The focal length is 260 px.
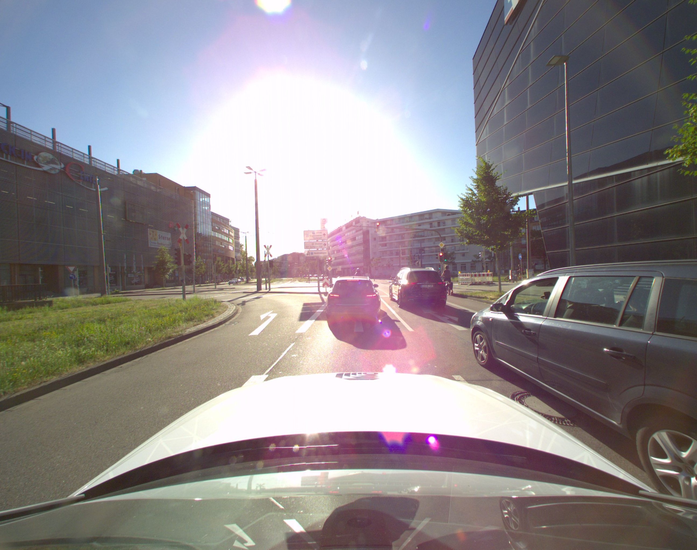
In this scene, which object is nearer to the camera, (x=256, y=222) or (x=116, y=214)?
(x=256, y=222)

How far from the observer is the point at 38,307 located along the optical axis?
1554 cm

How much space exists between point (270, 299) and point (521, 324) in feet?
50.5

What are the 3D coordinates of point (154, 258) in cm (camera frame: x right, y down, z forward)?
(-4530, -330, 5946)

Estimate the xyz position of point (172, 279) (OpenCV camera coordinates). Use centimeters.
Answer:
(-4515, 139, 6500)

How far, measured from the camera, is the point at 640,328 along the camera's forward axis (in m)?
1.97

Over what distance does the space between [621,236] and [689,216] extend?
2439mm

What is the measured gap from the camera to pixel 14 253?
35.0 m

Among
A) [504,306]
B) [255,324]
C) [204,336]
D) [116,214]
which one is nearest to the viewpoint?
[504,306]

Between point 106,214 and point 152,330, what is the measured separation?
191 feet

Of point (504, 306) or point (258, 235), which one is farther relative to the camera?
point (258, 235)

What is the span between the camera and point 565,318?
8.55 ft

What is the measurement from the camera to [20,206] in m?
35.6

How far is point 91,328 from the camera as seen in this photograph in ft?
24.0

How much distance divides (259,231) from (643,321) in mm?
28155

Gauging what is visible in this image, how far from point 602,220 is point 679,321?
14.8 meters

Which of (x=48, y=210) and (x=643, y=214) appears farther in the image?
(x=48, y=210)

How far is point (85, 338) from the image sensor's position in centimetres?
653

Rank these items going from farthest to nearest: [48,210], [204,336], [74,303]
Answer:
1. [48,210]
2. [74,303]
3. [204,336]

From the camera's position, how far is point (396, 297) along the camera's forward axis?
13.1 meters

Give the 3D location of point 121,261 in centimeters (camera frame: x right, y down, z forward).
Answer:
(-4533, -221, 5103)

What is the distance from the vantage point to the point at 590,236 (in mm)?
13303

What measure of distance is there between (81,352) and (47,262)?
52.0 m
